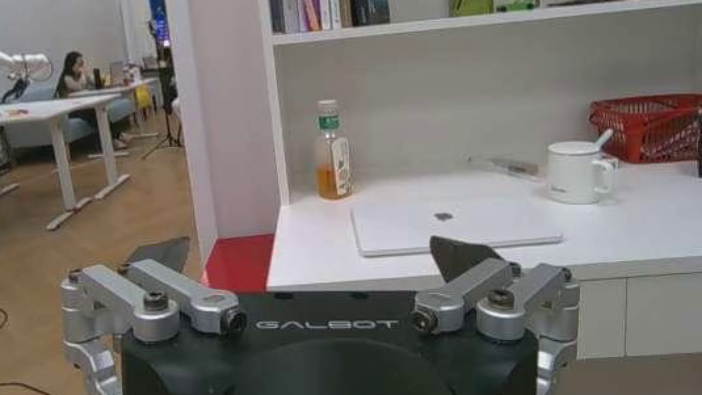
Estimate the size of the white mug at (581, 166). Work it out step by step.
Physical span ≈ 10.6 cm
Endpoints: (581, 142), (581, 204)
Apparent span = 204 - 142 = 62 px
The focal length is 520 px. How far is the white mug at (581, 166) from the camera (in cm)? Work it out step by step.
Distance from the camera = focal length · physical span / apparent span = 520 · 10.6 / 62 = 88.9 cm
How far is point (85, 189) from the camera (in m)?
4.089
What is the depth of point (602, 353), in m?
0.719
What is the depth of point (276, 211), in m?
1.291
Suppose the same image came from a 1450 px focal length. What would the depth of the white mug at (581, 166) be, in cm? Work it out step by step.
Distance from the camera = focal length · physical span / apparent span = 1450 · 10.6 / 62 = 247.9 cm
